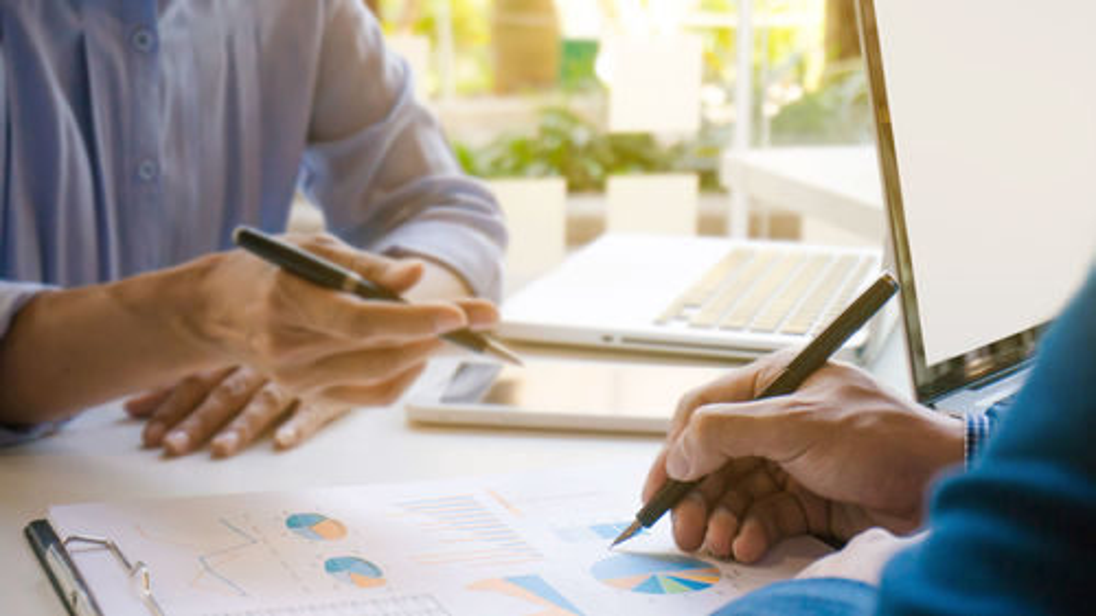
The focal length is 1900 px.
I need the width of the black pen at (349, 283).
Around 1 centimeter across.
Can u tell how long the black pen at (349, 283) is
It's about 15 centimeters long.
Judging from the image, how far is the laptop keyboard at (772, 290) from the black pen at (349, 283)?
That's roughly 39 centimeters.
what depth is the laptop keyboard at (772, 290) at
It's about 125 centimeters away.
